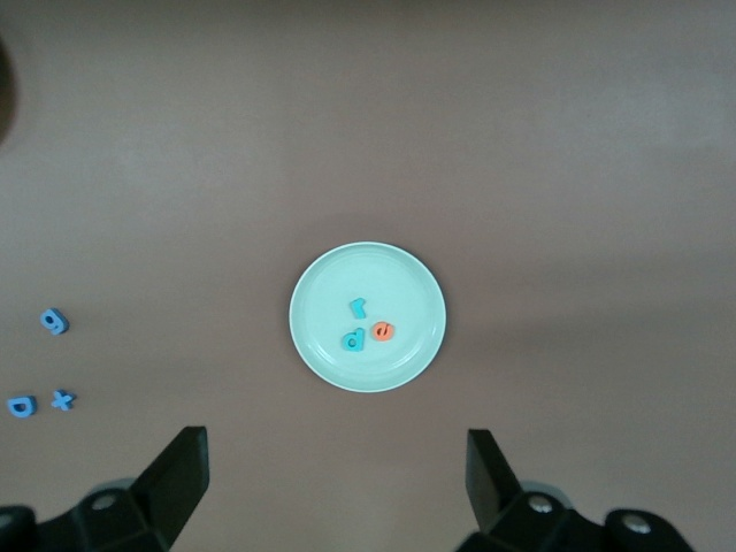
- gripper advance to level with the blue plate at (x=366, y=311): 42.0 cm
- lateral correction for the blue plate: 0.9 cm right
